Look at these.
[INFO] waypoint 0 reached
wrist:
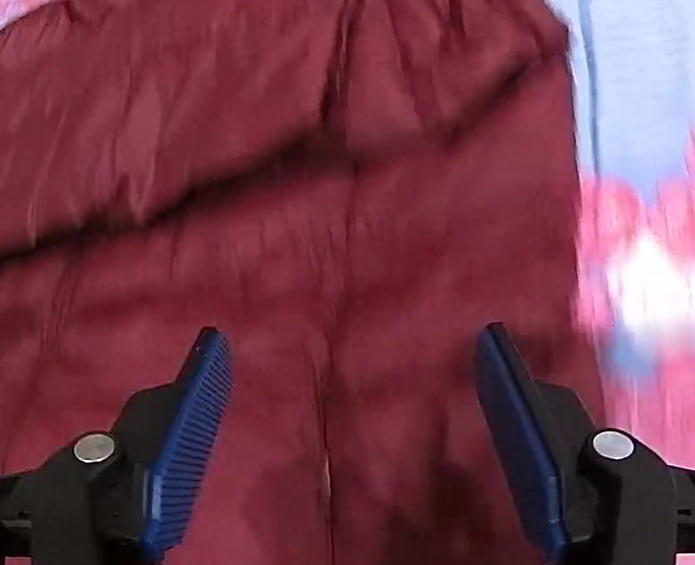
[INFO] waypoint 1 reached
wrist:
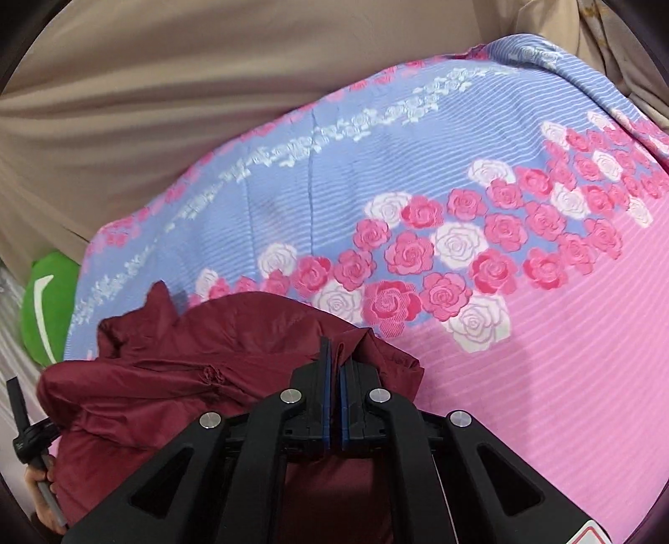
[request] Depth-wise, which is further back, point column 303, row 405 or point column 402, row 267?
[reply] Point column 402, row 267.
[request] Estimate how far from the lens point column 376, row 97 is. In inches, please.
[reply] 10 inches.
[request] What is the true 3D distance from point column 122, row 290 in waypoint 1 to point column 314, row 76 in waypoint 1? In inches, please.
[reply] 19 inches.
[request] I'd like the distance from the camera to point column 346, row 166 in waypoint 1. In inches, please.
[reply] 9 inches.
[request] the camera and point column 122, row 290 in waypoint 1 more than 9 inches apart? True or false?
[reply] True.
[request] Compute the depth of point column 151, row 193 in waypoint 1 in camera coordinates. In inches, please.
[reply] 16 inches.
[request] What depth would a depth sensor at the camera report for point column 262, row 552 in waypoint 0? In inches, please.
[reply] 6 inches.
